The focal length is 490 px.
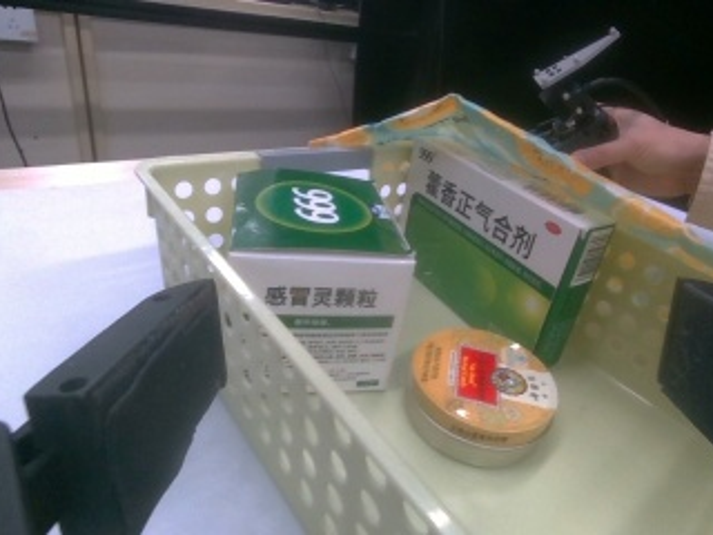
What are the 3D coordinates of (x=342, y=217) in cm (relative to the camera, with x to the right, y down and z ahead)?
(-0.6, -2.3, 22.5)

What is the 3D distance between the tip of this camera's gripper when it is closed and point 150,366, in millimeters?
65

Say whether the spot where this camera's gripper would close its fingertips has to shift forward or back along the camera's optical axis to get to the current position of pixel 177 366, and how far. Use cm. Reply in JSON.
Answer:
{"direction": "back", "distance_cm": 3.9}

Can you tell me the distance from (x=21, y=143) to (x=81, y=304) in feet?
4.405

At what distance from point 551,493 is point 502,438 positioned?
0.112 ft

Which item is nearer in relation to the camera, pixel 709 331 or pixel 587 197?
pixel 709 331

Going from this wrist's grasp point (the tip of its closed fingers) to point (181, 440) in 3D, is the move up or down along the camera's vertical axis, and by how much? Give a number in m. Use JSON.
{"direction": "down", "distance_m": 0.018}

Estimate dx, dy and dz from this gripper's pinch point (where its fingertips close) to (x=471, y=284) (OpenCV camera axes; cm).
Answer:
(5.2, 0.3, 17.7)

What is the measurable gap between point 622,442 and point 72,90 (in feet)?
5.073

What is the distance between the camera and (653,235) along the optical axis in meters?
0.227

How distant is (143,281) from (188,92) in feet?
4.593

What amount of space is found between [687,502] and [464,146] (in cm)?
21.9

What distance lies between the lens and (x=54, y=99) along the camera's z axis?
134.2cm

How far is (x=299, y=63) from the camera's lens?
169.7 cm

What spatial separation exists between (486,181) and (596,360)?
0.405 feet

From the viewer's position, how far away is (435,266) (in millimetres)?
318

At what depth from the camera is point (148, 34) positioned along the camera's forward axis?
4.583ft

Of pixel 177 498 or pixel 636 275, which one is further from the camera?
pixel 636 275

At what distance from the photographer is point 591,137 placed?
43.1 centimetres

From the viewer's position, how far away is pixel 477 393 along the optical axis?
0.702ft

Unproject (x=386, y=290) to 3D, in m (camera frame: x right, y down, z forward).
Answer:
(0.013, 0.010, 0.209)

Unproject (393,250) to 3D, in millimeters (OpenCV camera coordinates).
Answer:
(16, -7, 207)

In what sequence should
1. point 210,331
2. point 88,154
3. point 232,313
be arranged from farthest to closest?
point 88,154 → point 232,313 → point 210,331

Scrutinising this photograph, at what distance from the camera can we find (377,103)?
1.697 meters

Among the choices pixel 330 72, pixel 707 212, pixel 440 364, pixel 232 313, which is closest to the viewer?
pixel 232 313

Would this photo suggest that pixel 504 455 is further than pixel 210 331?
Yes

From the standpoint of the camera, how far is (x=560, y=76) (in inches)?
16.59
